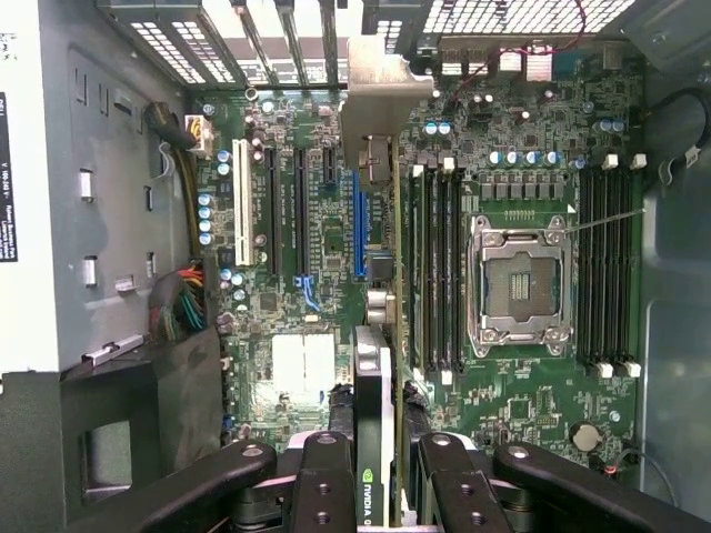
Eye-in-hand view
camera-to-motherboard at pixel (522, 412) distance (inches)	12.8
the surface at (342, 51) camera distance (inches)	9.9
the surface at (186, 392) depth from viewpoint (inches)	9.3
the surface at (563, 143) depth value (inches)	12.3
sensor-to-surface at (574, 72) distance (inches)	12.1
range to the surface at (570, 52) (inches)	11.6
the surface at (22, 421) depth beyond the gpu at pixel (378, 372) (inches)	1.3
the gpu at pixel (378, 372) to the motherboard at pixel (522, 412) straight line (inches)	9.3
